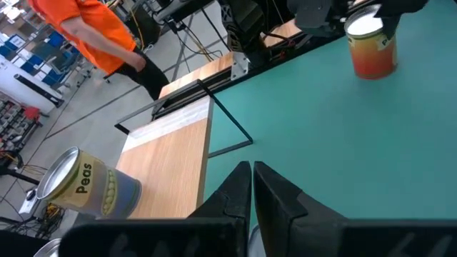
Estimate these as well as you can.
How far does the can at 84,185 extend at its longest? Reply in plain English.
Answer: close to 11.4 cm
Tell me how far it is between the bare silver lid at 54,177 and the can at 84,185. Reply in plain English.
Answer: Around 3.8 cm, point to point.
What distance separates the can at 84,185 from the camera? Reply in plain English.
Answer: Approximately 27.0 cm.
